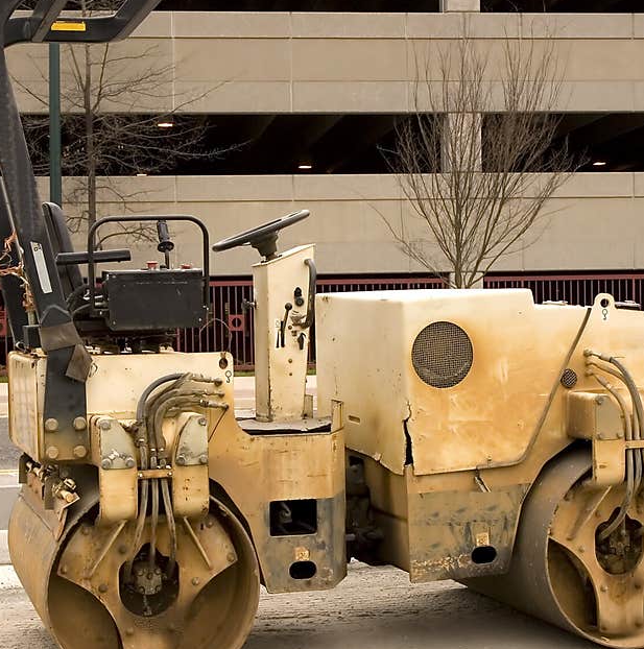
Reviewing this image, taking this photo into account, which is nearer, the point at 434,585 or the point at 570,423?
the point at 570,423

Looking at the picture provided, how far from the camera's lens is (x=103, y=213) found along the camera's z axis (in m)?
27.8

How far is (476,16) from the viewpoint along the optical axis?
27502 mm

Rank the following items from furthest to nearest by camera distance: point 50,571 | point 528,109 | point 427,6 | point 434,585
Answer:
1. point 427,6
2. point 528,109
3. point 434,585
4. point 50,571

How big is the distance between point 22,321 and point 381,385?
6.01 ft

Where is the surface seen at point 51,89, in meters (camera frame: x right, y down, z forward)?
(-4.48, -3.90, 21.29)

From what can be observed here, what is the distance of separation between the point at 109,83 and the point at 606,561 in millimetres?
21564

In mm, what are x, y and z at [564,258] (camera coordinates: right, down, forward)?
(5276, -1442, 28087)

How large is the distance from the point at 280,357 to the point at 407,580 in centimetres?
233

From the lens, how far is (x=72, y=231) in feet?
87.5

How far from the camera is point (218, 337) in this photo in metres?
27.4

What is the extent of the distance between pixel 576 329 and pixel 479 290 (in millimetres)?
528

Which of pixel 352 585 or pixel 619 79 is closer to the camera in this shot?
pixel 352 585

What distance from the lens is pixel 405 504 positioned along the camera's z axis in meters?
6.26

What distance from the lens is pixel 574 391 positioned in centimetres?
647

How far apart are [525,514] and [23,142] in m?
3.04

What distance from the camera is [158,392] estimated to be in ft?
18.6

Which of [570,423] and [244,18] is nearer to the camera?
[570,423]

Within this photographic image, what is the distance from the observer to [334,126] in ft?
106

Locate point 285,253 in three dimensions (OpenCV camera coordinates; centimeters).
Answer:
(-18, -36, 645)

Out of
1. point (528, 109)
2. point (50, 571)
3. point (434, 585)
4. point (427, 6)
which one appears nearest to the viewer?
point (50, 571)

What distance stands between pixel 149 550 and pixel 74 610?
0.45 meters

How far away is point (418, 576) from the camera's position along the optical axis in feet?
20.4
